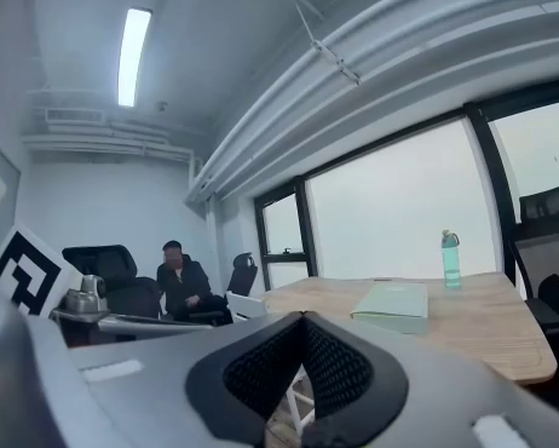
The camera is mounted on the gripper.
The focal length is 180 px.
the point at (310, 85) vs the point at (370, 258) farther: the point at (370, 258)
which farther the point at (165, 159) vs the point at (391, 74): the point at (165, 159)
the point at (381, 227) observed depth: 1.33 m
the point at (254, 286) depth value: 2.44 m
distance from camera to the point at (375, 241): 1.38 m
